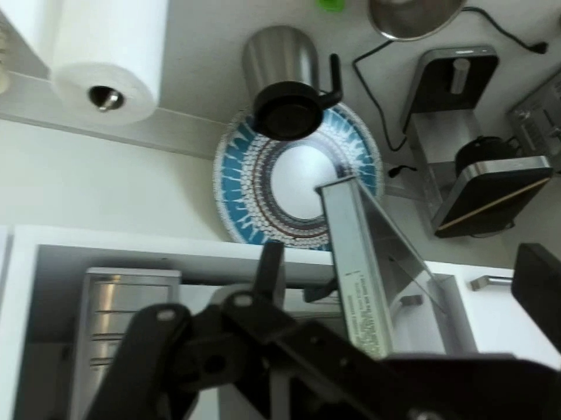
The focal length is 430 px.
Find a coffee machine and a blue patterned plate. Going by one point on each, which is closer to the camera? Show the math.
Coffee machine: pixel (479, 181), depth ~ 77.5 cm
Blue patterned plate: pixel (269, 171), depth ~ 92.7 cm
Comparison: 77.5 < 92.7
Closer to the camera: coffee machine
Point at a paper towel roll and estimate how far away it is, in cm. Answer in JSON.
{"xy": [107, 51], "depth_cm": 49.0}
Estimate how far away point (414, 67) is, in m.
0.946
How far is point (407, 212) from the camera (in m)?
1.229
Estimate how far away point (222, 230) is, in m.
0.899
